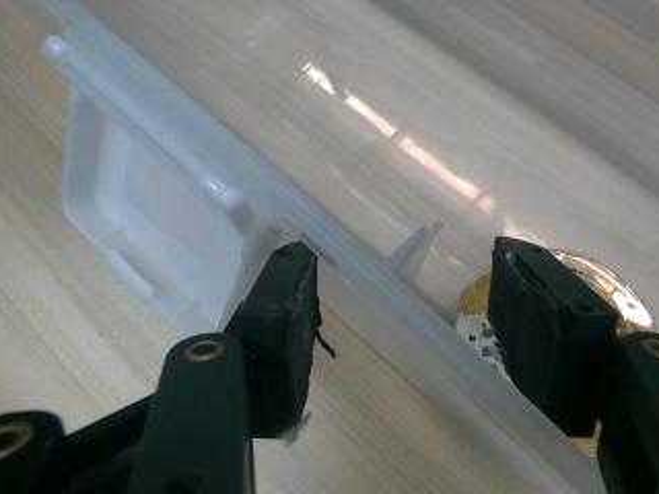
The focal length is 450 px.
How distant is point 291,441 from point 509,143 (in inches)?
6.19

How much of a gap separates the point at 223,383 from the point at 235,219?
0.034 m

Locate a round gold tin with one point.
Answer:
[606, 287]

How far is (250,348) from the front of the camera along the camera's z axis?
72mm

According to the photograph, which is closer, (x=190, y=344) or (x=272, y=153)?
(x=190, y=344)

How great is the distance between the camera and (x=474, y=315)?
5.71 inches

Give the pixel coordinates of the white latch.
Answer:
(136, 206)

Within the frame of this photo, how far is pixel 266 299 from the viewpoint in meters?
0.076

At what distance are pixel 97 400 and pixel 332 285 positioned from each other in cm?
9.7

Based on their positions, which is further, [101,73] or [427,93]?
[427,93]

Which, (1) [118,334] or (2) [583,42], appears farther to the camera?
(2) [583,42]

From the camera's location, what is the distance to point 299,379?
0.078 metres

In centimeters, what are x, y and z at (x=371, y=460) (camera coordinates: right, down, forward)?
(1.6, 7.7, 16.0)

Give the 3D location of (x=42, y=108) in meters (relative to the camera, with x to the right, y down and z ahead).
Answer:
(-0.134, -0.065, 0.221)

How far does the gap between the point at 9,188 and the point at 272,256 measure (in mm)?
173

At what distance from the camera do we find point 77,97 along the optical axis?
0.116 metres

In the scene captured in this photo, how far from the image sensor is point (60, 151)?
0.211 meters

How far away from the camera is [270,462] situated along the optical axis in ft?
0.532

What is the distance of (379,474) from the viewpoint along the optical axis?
158 millimetres
